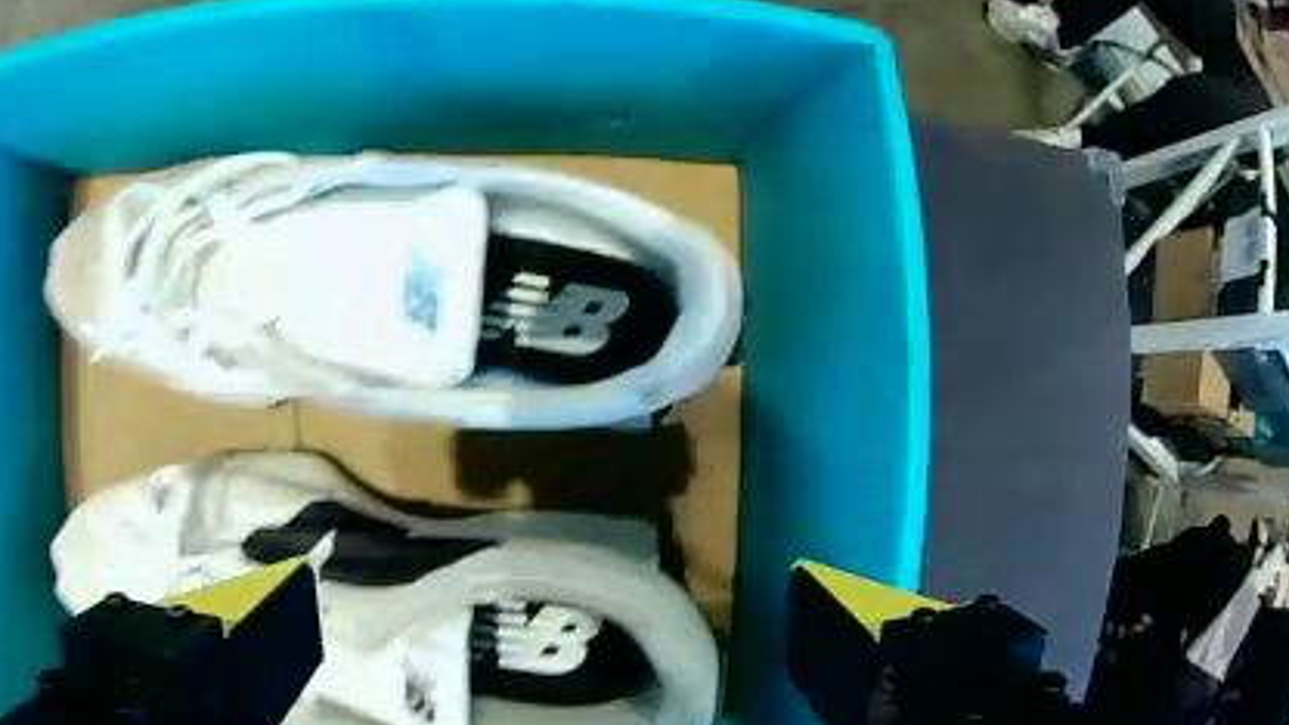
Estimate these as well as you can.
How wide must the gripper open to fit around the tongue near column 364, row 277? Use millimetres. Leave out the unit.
51
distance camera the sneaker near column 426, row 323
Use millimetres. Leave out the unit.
180
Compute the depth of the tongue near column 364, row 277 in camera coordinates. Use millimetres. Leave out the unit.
180
